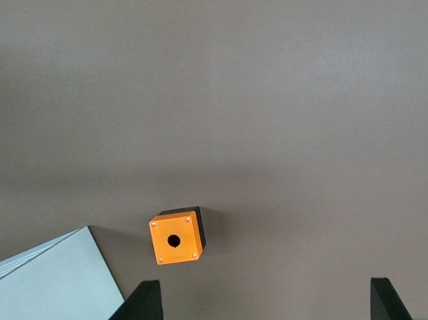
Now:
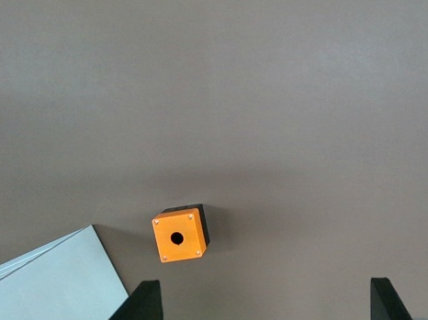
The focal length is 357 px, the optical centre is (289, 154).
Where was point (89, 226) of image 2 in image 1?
[84, 227]
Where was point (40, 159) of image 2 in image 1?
[36, 158]
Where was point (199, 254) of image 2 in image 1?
[196, 257]
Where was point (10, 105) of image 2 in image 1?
[6, 104]
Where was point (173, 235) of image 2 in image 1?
[169, 237]
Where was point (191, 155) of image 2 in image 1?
[189, 158]
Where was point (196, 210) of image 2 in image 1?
[193, 213]
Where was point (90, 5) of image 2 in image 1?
[91, 6]
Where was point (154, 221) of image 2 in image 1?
[151, 223]
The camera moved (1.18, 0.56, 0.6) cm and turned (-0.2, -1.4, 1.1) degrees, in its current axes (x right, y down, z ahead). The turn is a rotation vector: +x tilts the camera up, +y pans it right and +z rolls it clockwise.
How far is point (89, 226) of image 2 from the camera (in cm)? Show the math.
Match in image 1: (84, 227)
Lens distortion: small
Corrected for the turn = (84, 227) rotated by (0.2, 1.4, -1.1) degrees = (97, 229)
Disparity in x = 97 - 89 = 8 px, too small to triangulate
Estimated depth: about 65.4 cm
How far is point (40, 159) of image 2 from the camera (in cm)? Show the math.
Match in image 1: (36, 158)
Lens distortion: small
Corrected for the turn = (36, 158) rotated by (0.2, 1.4, -1.1) degrees = (49, 161)
Disparity in x = 49 - 40 = 9 px, too small to triangulate
Estimated depth: about 63.9 cm
